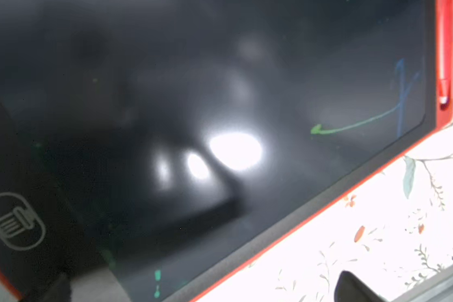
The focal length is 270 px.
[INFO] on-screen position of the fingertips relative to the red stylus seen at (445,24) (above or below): Below
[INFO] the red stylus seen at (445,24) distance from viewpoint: 5.4 inches
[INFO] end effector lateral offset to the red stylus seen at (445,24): Right: 4.9 inches
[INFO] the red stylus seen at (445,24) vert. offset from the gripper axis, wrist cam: Up: 2.8 inches
